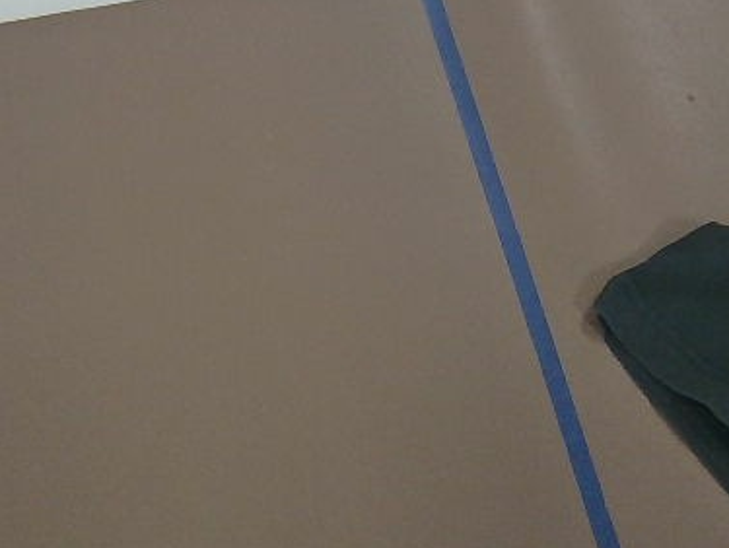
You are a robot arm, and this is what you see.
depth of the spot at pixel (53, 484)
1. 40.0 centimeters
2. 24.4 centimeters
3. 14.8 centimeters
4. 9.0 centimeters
1.
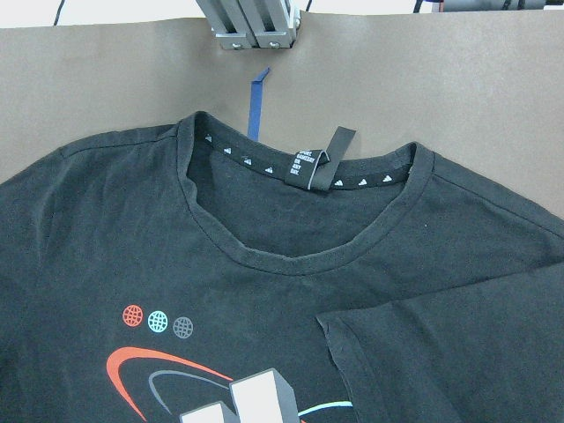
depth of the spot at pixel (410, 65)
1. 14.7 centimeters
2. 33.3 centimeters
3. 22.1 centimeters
2.
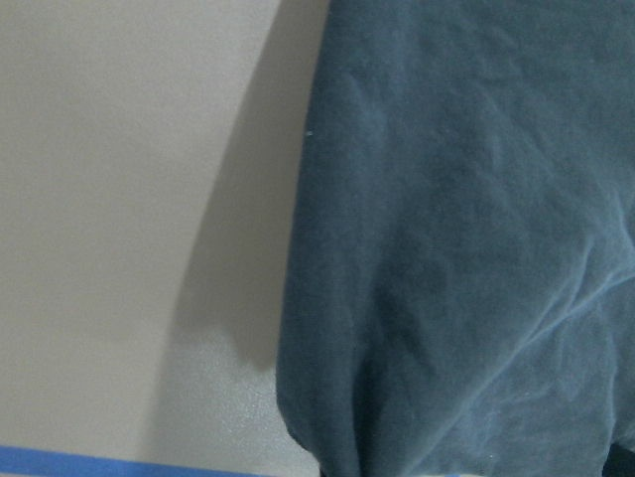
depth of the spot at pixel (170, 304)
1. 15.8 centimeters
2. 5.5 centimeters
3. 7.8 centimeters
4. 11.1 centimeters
1.
